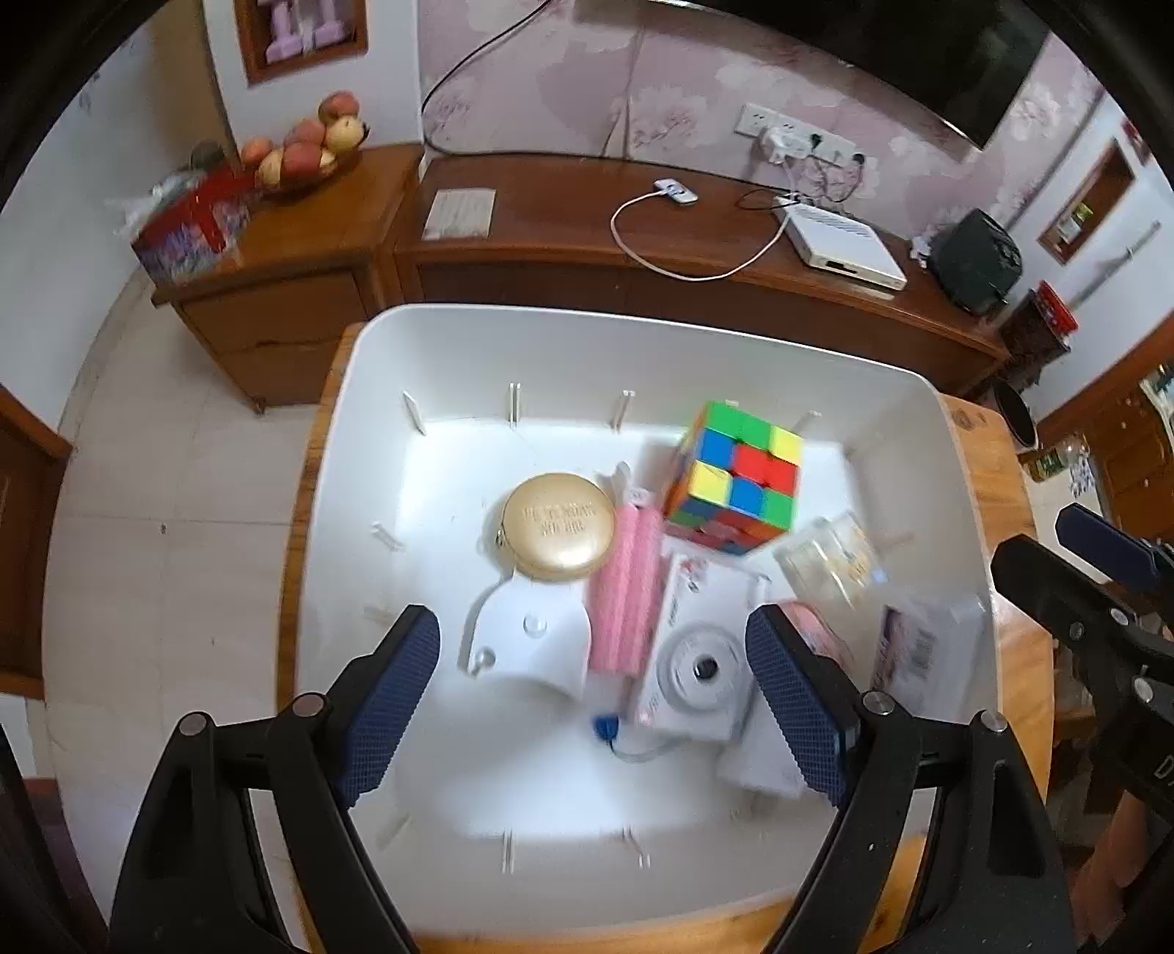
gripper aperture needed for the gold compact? 50 mm.
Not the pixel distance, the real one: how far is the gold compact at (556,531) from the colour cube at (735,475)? 85 mm.
